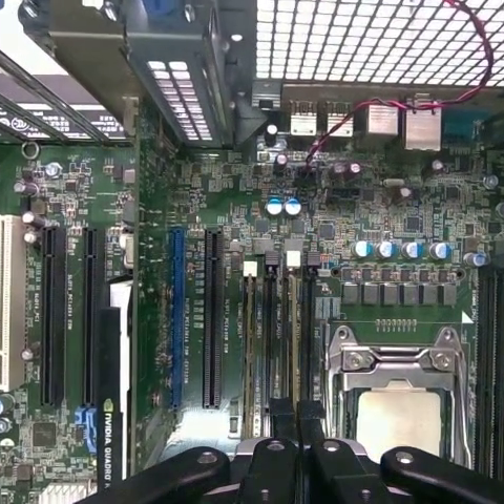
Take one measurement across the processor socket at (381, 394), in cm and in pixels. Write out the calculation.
True span ≈ 7.4 cm
Endpoints: (324, 393), (466, 396)
Span in pixels = √((466 − 324)² + (396 − 393)²) = 142 px
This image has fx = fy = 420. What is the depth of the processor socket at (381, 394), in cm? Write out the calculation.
Distance from the camera = focal length × true span ÷ span in pixels = 420 × 7.4 ÷ 142 = 21.9 cm
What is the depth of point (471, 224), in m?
0.22
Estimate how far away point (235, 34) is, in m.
0.14
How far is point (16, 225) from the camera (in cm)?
20.2
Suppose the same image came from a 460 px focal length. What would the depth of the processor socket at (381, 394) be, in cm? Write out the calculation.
Distance from the camera = focal length × true span ÷ span in pixels = 460 × 7.4 ÷ 142 = 24.0 cm
